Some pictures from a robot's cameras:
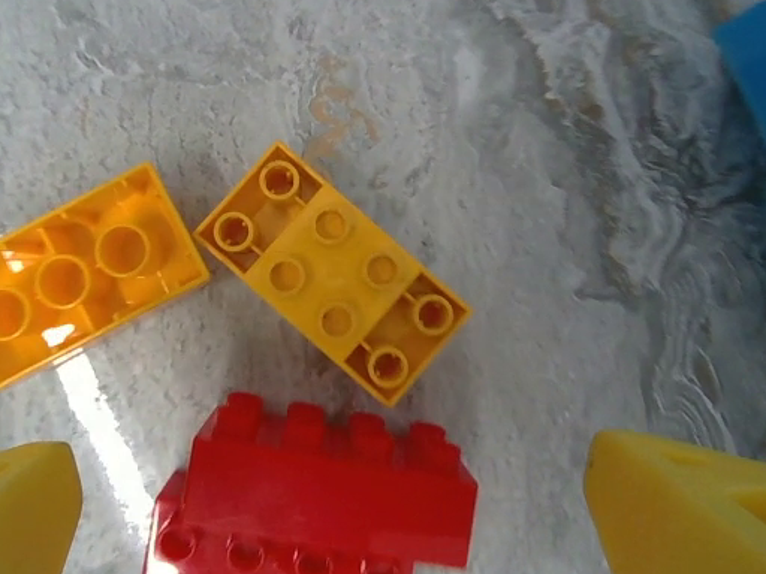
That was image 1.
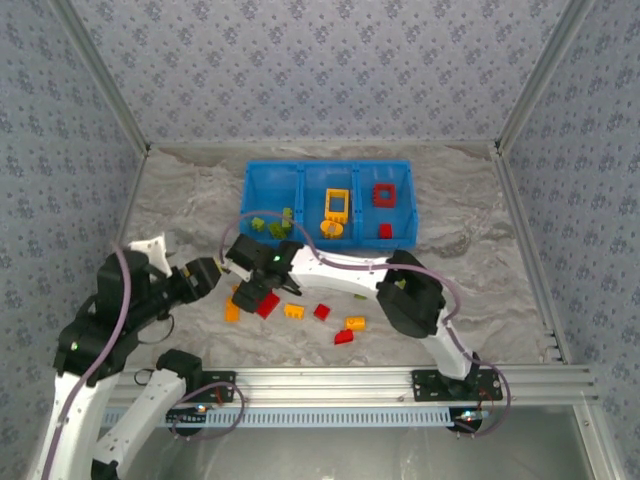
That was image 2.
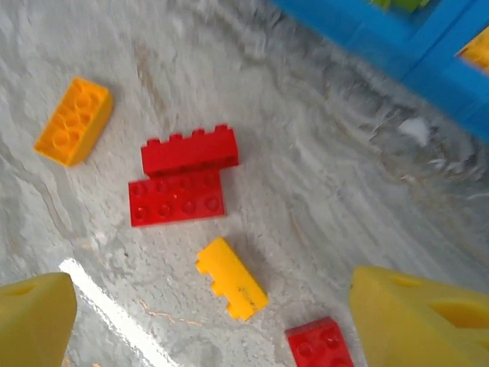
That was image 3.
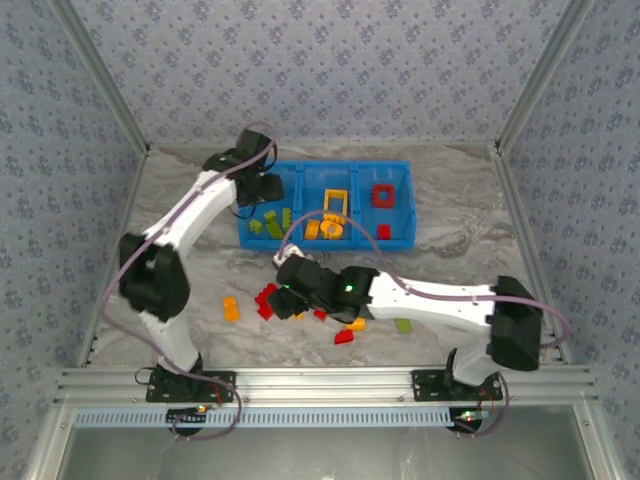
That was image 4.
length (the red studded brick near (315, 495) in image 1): 6.3 cm.
